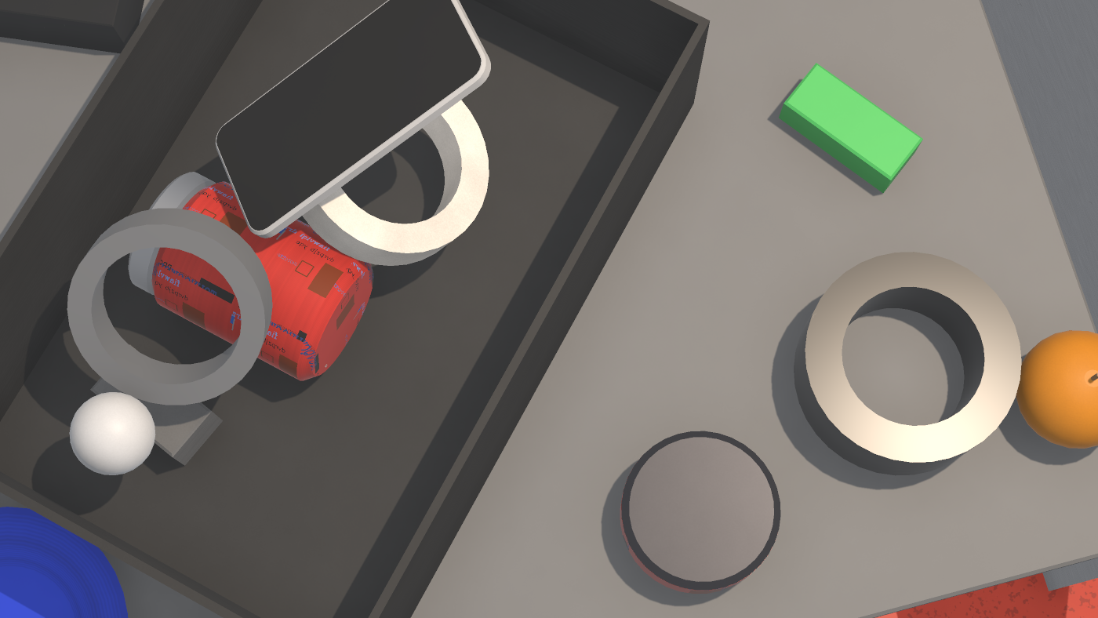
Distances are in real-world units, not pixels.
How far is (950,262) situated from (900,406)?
88 millimetres

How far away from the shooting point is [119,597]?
0.905 m

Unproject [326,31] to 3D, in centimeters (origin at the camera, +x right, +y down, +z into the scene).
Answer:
(-13.2, -16.4, 99.5)

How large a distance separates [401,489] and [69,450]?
18.7cm

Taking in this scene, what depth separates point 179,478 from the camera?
932 mm

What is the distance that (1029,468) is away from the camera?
930mm

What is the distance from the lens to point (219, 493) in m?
0.930

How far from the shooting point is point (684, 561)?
88.6 centimetres

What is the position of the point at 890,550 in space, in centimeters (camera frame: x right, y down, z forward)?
(18.7, 13.2, 92.1)

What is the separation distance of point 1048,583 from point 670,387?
736mm

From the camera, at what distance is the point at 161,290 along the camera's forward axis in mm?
899

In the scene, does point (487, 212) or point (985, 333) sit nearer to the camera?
point (985, 333)

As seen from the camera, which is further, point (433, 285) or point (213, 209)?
point (433, 285)

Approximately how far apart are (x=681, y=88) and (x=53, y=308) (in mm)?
368

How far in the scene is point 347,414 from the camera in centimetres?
94.0

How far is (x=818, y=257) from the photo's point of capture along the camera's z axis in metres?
0.961

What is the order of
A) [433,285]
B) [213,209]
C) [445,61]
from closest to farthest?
1. [445,61]
2. [213,209]
3. [433,285]
